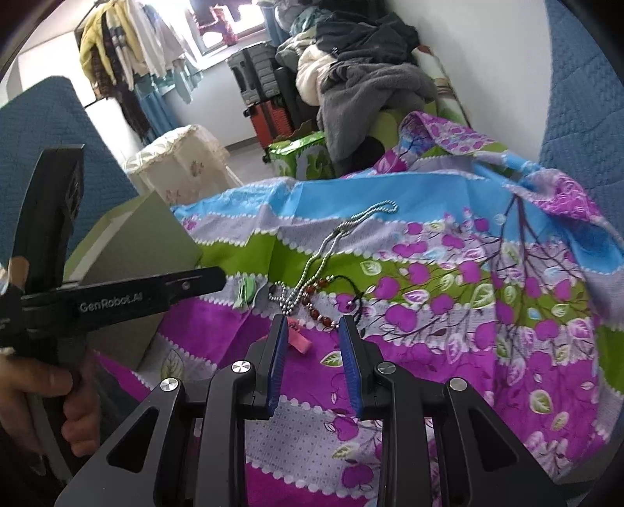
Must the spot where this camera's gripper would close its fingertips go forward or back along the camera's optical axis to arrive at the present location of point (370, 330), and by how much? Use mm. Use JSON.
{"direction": "forward", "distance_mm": 44}

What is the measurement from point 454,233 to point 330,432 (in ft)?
0.680

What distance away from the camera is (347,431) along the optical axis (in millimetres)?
124

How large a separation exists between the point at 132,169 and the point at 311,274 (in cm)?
56.7

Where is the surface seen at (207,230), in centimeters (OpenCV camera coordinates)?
(-15.1, -4.4, 32.9)

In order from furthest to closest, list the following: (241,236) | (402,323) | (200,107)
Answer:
(200,107), (241,236), (402,323)

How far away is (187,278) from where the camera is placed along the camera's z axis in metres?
0.140

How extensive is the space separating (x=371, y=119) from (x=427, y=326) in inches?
18.92

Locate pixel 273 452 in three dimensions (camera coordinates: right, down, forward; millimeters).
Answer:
(-24, 128, 121)

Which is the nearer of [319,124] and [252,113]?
[319,124]

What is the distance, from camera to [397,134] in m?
0.476

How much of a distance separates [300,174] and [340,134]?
20.6cm

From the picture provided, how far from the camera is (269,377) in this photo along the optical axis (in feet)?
0.236

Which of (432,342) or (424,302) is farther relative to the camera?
(424,302)

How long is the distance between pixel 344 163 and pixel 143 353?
619 millimetres

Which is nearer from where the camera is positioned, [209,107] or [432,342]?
[432,342]

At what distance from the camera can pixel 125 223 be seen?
18.4cm

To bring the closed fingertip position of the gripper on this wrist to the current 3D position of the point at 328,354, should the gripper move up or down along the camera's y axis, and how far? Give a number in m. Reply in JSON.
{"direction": "down", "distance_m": 0.033}

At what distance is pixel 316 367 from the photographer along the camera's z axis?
0.162 meters

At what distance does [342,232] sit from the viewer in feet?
0.819

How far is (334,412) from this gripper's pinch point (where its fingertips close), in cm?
6.7

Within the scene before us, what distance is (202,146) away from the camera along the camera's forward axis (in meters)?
0.680

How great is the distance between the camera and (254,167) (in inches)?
63.49

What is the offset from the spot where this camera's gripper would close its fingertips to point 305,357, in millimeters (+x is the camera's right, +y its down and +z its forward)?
(-4, 36, 41)

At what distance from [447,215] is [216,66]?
89.88 inches

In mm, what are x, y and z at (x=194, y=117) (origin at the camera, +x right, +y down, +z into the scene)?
(-1151, -1426, 1872)

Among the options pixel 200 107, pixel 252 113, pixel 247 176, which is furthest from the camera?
pixel 200 107
